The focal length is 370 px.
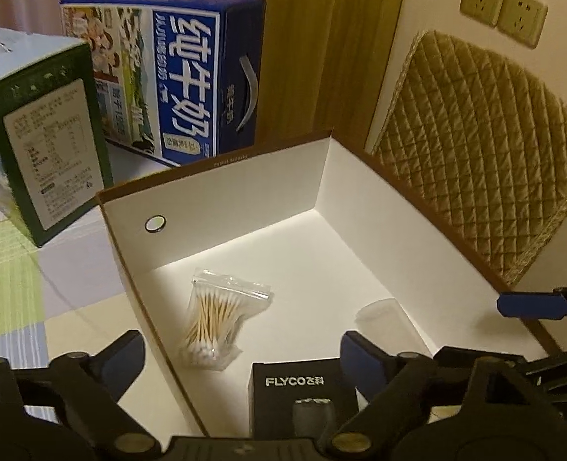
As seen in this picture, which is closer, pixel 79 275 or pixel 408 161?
pixel 79 275

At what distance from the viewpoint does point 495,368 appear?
8.2 centimetres

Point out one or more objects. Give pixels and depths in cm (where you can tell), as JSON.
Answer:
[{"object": "green carton", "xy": [50, 143], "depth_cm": 30.8}, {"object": "black FLYCO box", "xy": [297, 393], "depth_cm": 24.8}, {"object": "clear plastic cup", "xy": [382, 313]}, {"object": "blue milk carton", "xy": [193, 78], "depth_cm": 36.8}, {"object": "brown-rimmed white box", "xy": [233, 199], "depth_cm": 35.6}, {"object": "quilted cushion", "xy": [488, 154], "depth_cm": 58.0}]

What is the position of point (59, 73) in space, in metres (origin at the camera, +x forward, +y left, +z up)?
(0.279, 0.204, 0.151)

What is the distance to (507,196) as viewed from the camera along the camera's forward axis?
56.5cm

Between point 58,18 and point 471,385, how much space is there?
1.327m

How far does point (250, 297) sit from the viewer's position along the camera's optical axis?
0.350m

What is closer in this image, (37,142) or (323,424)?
(323,424)

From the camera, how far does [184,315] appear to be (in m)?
0.327

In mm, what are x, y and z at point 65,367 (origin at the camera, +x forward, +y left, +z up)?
(81, 57, -36)

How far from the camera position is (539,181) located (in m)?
0.507

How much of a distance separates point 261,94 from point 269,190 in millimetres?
315

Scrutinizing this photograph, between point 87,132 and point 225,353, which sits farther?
point 87,132

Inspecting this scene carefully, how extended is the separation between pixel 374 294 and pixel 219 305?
161mm

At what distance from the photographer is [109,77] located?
419 millimetres

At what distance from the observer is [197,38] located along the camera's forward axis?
335 mm

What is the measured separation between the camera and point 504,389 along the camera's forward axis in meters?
0.078

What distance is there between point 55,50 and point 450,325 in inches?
17.82
